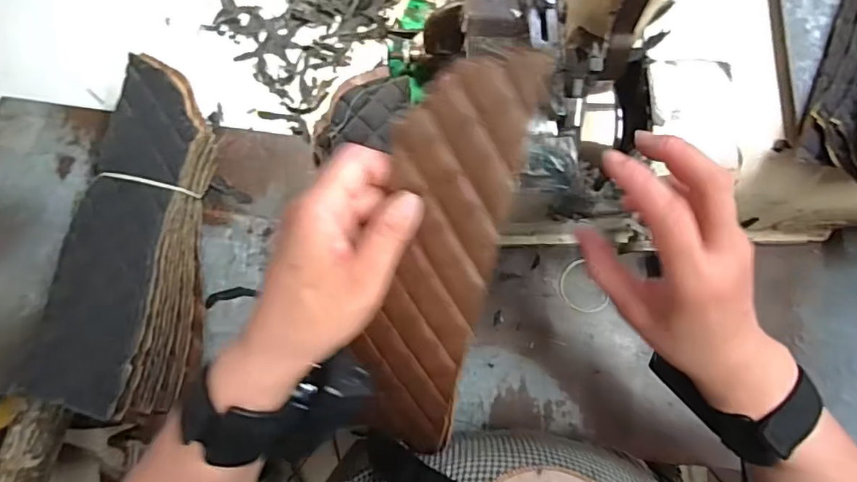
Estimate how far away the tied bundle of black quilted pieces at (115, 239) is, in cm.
43.8
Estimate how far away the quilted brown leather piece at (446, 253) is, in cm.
30.6
